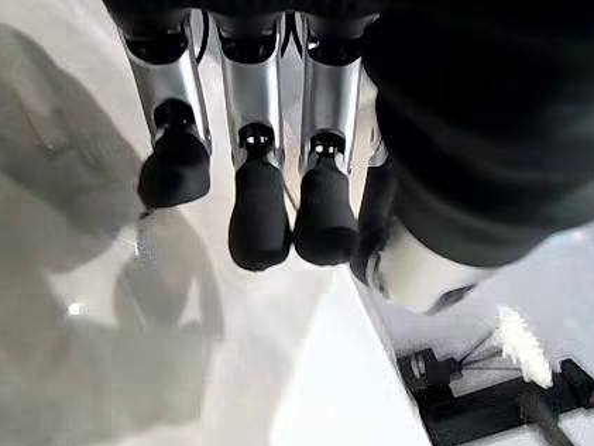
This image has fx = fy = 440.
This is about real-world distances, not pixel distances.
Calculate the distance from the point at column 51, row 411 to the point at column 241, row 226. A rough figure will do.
7 centimeters.
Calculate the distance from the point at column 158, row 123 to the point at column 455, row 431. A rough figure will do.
46 centimeters.
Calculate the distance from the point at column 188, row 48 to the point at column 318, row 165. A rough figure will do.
5 centimeters.
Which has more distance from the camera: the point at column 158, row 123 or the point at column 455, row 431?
The point at column 455, row 431.
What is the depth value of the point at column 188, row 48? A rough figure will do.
12 centimeters.
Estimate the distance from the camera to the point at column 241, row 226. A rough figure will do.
12 centimeters.
